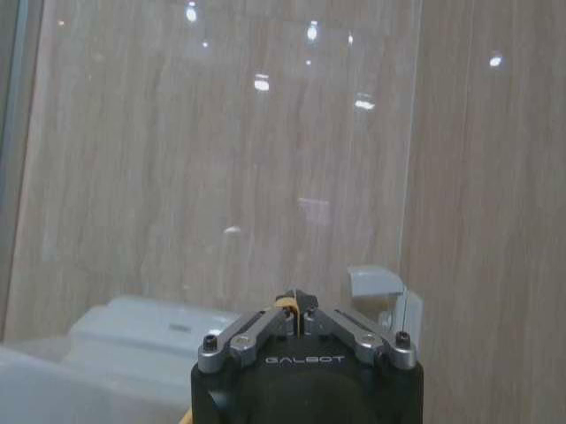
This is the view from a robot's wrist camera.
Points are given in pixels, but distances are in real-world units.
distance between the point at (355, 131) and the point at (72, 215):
77 centimetres
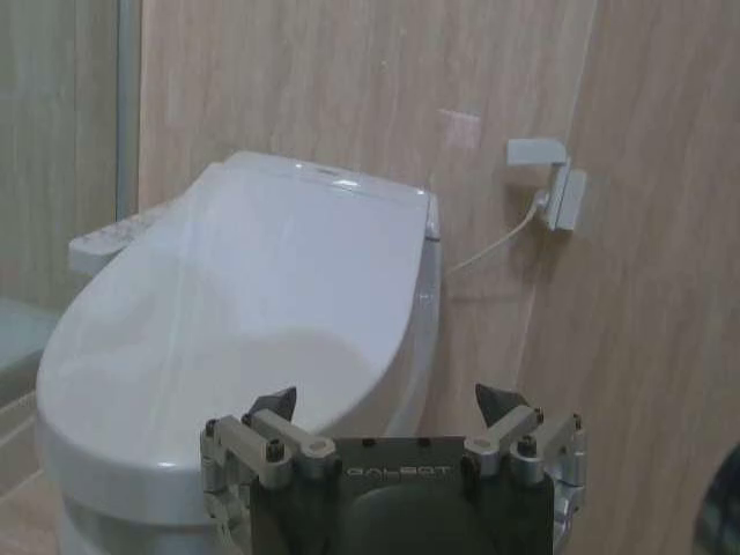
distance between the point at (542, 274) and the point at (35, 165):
112 centimetres
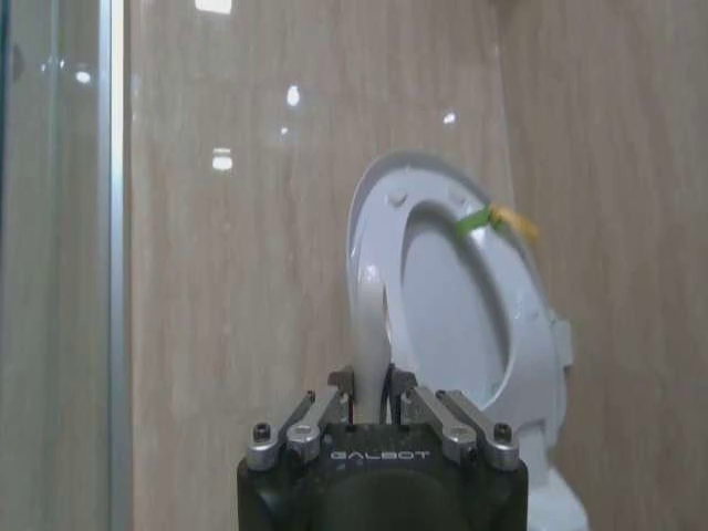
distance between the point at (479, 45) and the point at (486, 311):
80 centimetres
